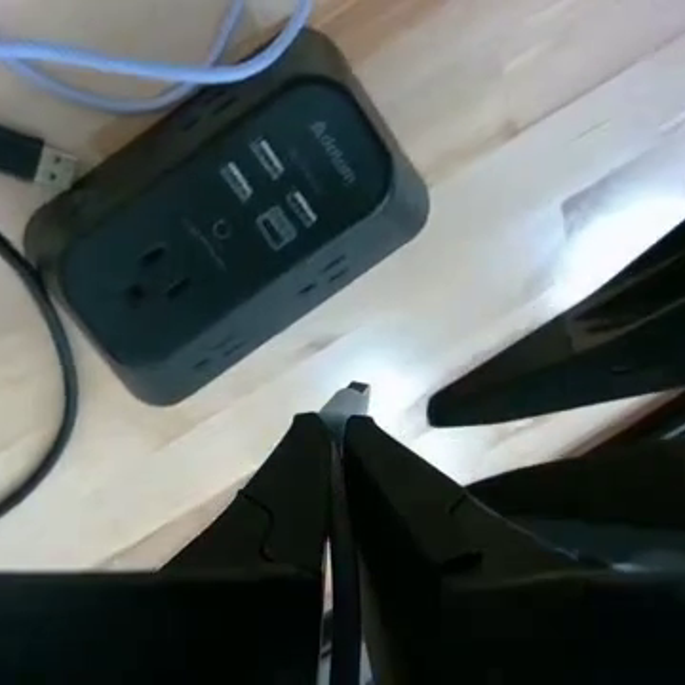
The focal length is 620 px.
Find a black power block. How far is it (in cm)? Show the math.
Location: (261, 196)
Edge pixels: (80, 324), (377, 115)
Size in pixels = sqrt((377 - 80)**2 + (324 - 115)**2) = 363 px
Physical size ~ 11.3 cm
Distance = focal length * physical size / size in pixels = 620 * 11.3 / 363 = 19.3 cm
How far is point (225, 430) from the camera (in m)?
0.308
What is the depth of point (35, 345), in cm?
25.2
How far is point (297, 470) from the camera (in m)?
0.081
